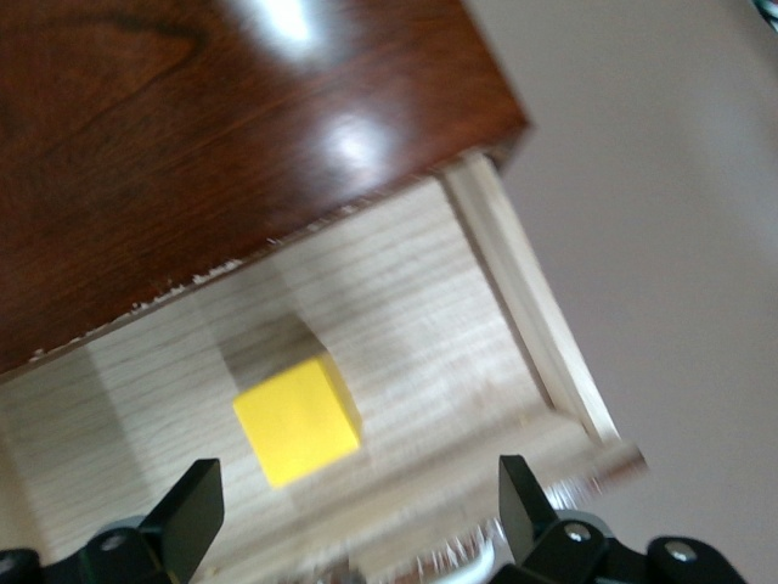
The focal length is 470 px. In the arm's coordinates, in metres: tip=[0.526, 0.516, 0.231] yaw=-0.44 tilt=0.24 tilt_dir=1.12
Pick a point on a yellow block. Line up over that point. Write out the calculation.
Yellow block: pixel (298, 416)
Going straight down, the gripper lands at: (372, 419)
Error right in the image ≈ -0.033 m
Error up in the image ≈ 0.010 m
Image right, in the arm's axes = (cos(yaw), sin(yaw)) = (cos(-0.44), sin(-0.44)) = (0.905, -0.426)
Image up, in the arm's axes = (-sin(yaw), cos(yaw)) = (0.426, 0.905)
Move = error right × image right + error up × image up = -0.033 × (0.905, -0.426) + 0.010 × (0.426, 0.905) = (-0.026, 0.023) m
Goal = tip + move = (0.526, 0.516) + (-0.026, 0.023) = (0.500, 0.539) m
Distance to move = √((-0.026)² + 0.023²) = 0.035 m
Lined up before moving (within 0.02 m)? 0.035 ≥ 0.02, so no
